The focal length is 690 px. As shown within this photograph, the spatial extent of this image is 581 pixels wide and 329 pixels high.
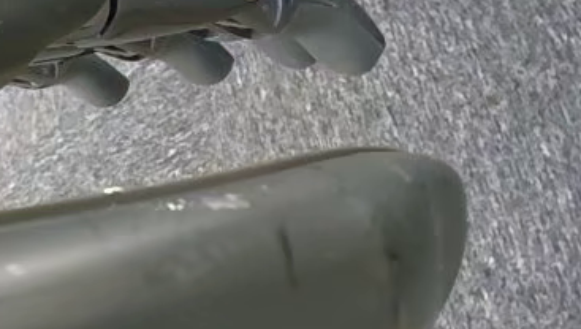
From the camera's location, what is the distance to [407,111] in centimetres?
65.8

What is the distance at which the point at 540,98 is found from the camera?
0.596 metres

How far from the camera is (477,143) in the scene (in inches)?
24.25

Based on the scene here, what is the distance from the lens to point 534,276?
1.864 ft

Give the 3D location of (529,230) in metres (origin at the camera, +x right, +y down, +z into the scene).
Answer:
(0.189, 0.054, 0.578)

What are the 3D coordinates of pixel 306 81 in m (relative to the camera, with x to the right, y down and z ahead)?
(0.013, -0.085, 0.726)

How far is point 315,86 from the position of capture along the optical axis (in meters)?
0.718

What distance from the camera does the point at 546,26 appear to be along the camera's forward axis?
23.83 inches

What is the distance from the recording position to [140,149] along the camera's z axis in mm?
842

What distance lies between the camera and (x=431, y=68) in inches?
25.72

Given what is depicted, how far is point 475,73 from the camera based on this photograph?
0.630 m

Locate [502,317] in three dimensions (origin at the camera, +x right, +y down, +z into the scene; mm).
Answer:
(169, 125, 575)
